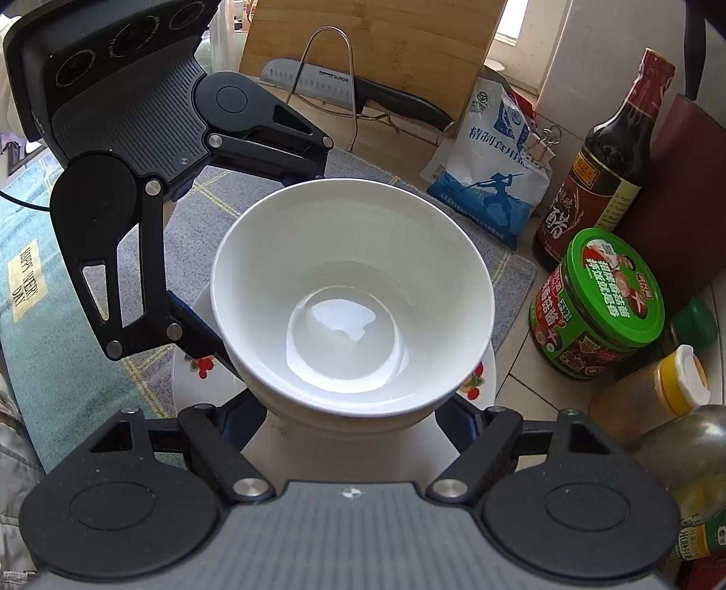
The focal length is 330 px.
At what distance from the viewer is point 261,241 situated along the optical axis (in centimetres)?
12.9

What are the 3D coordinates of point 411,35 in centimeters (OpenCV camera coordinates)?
(6.9, -31.3, 28.5)

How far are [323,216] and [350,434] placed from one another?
9.0 centimetres

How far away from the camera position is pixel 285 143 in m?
0.170

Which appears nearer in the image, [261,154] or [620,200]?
[261,154]

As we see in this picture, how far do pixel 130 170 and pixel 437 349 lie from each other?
0.150 metres

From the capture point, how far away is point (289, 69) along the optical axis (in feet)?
1.214

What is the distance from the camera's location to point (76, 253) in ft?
0.330

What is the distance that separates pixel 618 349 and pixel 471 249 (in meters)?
0.166

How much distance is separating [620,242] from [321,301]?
253 mm

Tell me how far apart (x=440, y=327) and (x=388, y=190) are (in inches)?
2.41

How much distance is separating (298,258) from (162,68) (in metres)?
0.124

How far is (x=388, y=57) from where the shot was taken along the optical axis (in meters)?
0.312

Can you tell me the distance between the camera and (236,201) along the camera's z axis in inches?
12.33

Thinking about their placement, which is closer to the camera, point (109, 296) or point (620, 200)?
point (109, 296)

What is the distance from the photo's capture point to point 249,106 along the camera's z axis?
0.149m

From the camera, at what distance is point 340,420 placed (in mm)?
88

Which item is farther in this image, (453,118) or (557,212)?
(453,118)

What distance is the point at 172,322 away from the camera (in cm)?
12.7

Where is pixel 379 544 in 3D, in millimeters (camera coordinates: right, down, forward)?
(4, 35, 42)

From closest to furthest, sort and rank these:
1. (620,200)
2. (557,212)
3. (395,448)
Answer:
(395,448) < (620,200) < (557,212)

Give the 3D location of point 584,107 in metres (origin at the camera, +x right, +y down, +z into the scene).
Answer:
(0.256, -0.224, 0.255)

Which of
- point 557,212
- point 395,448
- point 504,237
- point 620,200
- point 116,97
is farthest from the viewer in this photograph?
point 504,237
